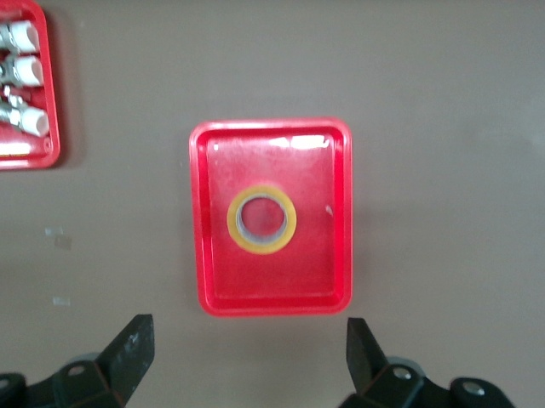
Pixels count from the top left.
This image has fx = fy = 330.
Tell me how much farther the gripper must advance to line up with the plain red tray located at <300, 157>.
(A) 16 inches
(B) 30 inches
A
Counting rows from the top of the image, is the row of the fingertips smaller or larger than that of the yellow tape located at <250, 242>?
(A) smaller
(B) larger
B
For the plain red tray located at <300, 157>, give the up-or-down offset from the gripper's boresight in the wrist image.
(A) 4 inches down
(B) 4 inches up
B
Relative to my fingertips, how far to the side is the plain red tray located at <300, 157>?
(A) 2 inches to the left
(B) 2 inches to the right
B
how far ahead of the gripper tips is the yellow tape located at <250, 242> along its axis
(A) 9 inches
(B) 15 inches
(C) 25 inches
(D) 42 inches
B
